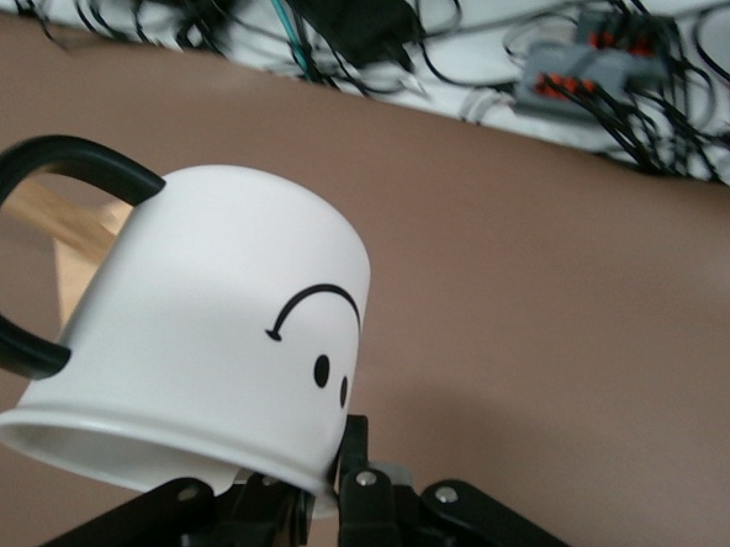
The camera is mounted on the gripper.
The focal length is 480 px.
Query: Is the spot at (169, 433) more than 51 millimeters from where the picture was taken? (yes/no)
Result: yes
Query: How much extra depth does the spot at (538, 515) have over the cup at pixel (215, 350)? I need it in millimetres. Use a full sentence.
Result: The spot at (538, 515) is farther from the camera than the cup at pixel (215, 350) by 255 millimeters.
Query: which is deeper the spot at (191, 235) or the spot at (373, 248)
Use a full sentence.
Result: Between the spot at (373, 248) and the spot at (191, 235), the one that lies farther from the camera is the spot at (373, 248).
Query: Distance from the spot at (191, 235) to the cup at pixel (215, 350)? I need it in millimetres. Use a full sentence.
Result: In the real scene, the cup at pixel (215, 350) and the spot at (191, 235) are separated by 32 millimeters, point to point.
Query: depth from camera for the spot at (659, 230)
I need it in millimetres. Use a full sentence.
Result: From the viewpoint of this photo, the spot at (659, 230) is 424 millimeters away.
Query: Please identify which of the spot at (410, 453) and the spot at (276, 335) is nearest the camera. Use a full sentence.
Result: From the camera's viewpoint, the closer of the spot at (410, 453) and the spot at (276, 335) is the spot at (276, 335).
